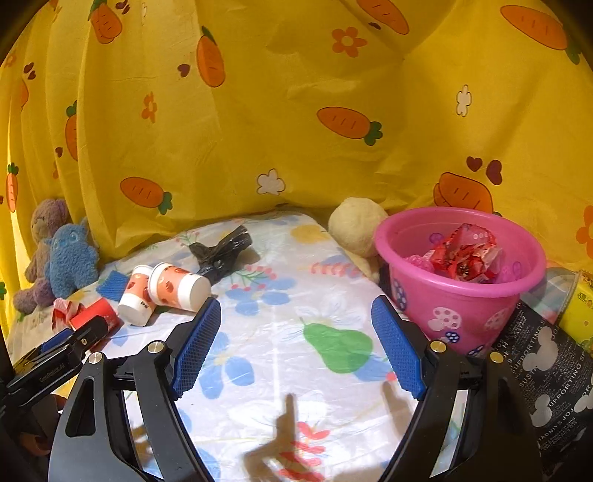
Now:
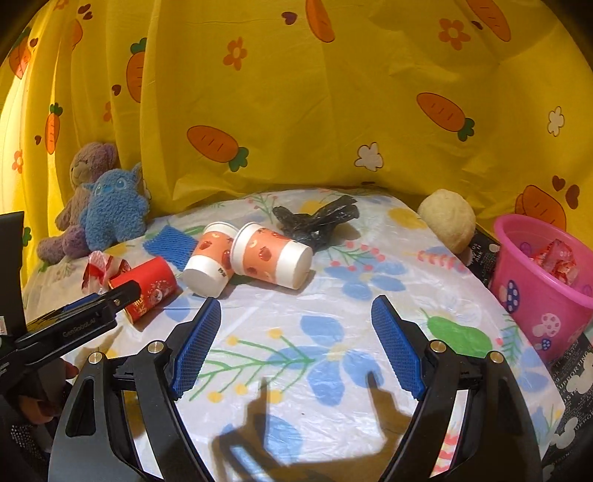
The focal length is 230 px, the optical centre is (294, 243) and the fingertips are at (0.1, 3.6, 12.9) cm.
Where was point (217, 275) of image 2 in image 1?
[140, 308]
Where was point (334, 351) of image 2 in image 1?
[219, 357]
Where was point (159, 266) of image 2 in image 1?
[103, 305]
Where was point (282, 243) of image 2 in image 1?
[181, 277]
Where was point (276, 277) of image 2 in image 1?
[180, 304]
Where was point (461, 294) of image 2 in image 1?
[347, 299]
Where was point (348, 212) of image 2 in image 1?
[241, 240]
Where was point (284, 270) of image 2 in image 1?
[183, 298]
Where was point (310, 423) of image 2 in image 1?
[196, 413]
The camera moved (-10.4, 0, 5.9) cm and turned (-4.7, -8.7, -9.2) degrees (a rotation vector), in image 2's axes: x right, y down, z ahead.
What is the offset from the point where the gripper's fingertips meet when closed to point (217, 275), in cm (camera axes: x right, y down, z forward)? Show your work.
In image 1: (140, 308)
Lens distortion: too large to triangulate
Depth by eye ~ 25.1 cm
Right of the camera ~ -8.8 cm
Down from the camera ~ 3.7 cm
From the fingertips = (right, down, depth) - fingertips = (-8.8, 3.7, 25.1) - (0.1, 3.6, 12.9) = (-8.9, 0.1, 12.2) cm
Is that point where the fingertips would close? no
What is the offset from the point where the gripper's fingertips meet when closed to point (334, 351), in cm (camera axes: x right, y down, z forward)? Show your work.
In image 1: (219, 357)
Lens distortion: too large to triangulate
Depth by eye ~ 19.3 cm
Right of the camera ~ 3.6 cm
Down from the camera ~ 10.0 cm
From the fingertips = (right, down, depth) - fingertips = (3.6, 10.0, 19.3) - (0.1, 3.6, 12.9) = (3.5, 6.4, 6.4) cm
Is that point where the fingertips would close? no
